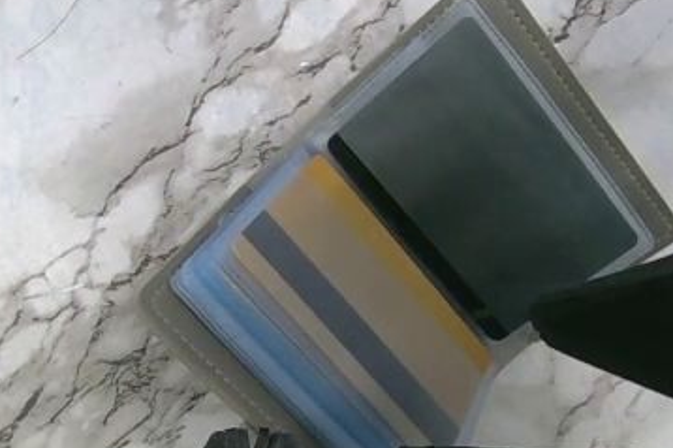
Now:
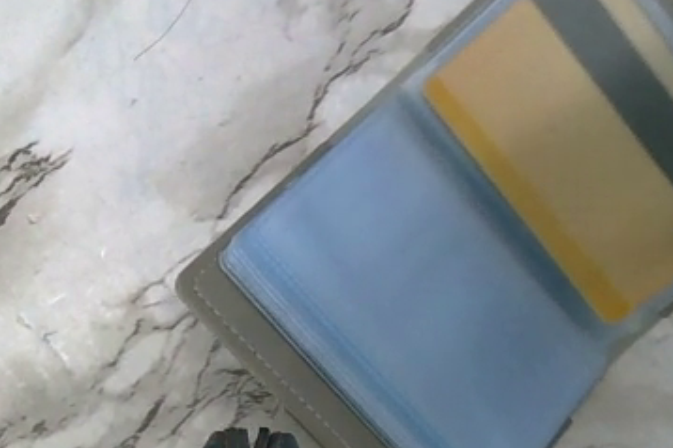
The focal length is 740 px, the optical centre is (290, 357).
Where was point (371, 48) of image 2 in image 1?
[244, 64]
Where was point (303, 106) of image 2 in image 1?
[181, 113]
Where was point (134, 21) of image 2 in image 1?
[17, 22]
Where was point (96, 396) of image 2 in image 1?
out of view
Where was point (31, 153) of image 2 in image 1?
out of view
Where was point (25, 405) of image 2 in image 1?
out of view
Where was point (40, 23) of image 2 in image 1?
out of view
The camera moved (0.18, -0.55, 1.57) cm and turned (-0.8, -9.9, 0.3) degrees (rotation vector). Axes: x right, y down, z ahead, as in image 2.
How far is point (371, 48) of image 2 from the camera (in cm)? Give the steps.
In image 1: (244, 64)
Lens distortion: small
Corrected for the turn = (244, 64) rotated by (0.8, 9.9, -0.3) degrees = (371, 51)
Parallax in y = 51 − 48 = 3 px, too small to triangulate
Depth by eye ≈ 20.4 cm
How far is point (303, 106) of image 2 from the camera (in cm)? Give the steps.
In image 1: (181, 113)
Lens distortion: small
Corrected for the turn = (181, 113) rotated by (0.8, 9.9, -0.3) degrees = (308, 104)
Parallax in x = 308 − 303 = 5 px, too small to triangulate
Depth by eye ≈ 20.6 cm
